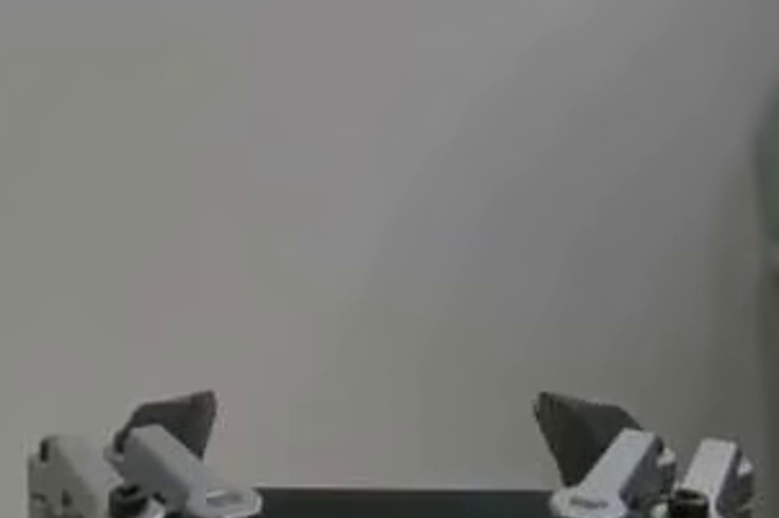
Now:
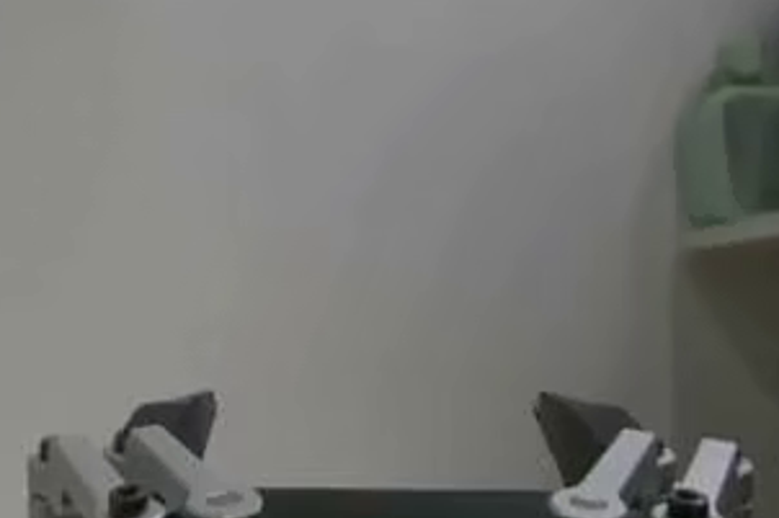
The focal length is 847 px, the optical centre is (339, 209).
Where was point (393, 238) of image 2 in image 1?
[464, 264]
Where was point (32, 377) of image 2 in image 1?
[105, 416]
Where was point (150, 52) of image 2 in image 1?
[213, 86]
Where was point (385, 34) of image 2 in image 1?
[448, 56]
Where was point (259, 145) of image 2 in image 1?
[324, 174]
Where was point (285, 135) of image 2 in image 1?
[350, 163]
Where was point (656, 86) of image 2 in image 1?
[734, 96]
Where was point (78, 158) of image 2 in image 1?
[145, 194]
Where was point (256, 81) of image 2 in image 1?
[319, 109]
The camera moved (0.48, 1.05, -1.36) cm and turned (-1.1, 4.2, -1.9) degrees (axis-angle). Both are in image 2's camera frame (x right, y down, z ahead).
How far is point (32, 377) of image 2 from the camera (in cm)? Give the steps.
Same point in image 1: (105, 416)
Lens distortion: small
Without the rotation = (105, 416) rotated by (1.1, -4.2, 1.9) degrees = (31, 394)
Parallax in y = 394 - 377 = 17 px
Pixels from centre = 394 - 209 = 185 px
Depth = (focal length × move down - pixels from centre × move ahead) / parallax = (847 × 1.05 - 185 × (-1.36)) / 17 = (889.35 - (-251.6)) / 17 = 1140.95 / 17 = 67.1 cm
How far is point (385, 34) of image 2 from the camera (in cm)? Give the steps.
Same point in image 1: (448, 56)
Lens distortion: small
Without the rotation = (448, 56) rotated by (1.1, -4.2, 1.9) degrees = (391, 43)
Parallax in y = 43 - 34 = 9 px, too small to triangulate
Depth by eye ≈ 77.7 cm
